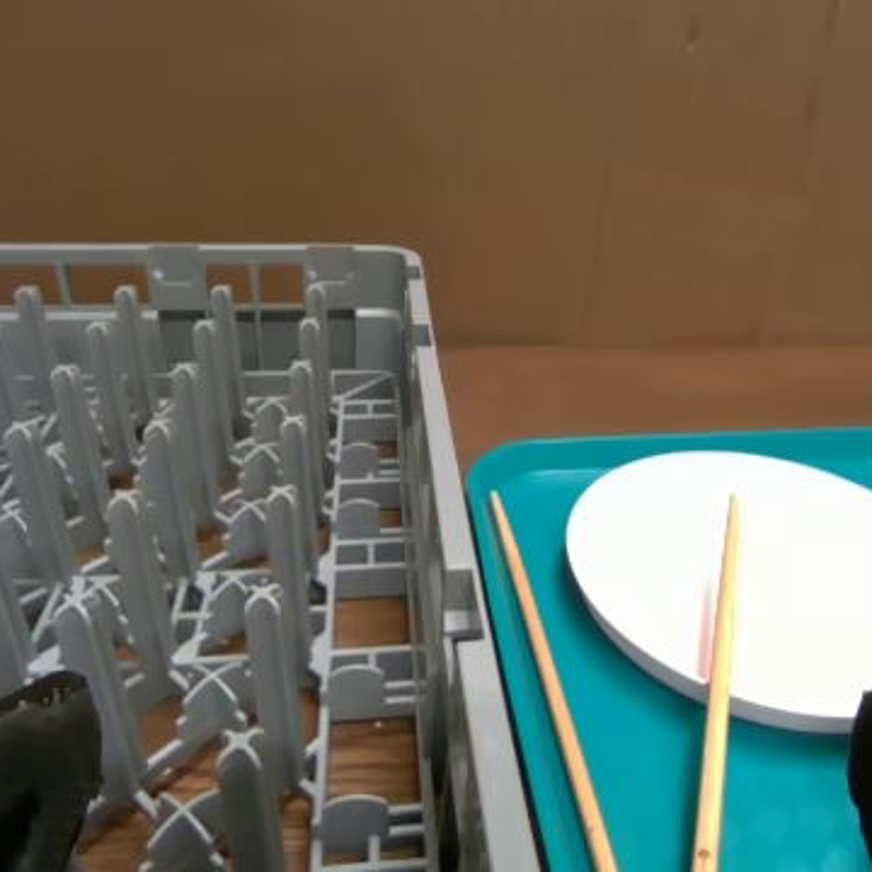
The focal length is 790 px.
The chopstick at pixel (587, 807) vs the white plate at pixel (861, 594), closer to tool tip?
Answer:
That would be the chopstick.
